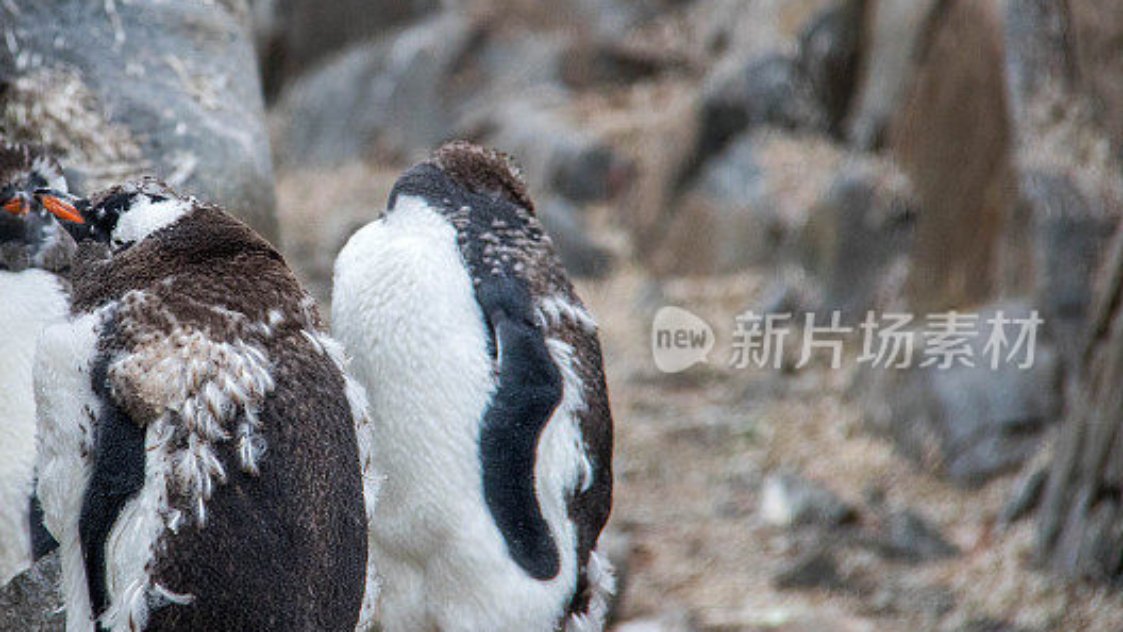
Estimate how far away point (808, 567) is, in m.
15.094
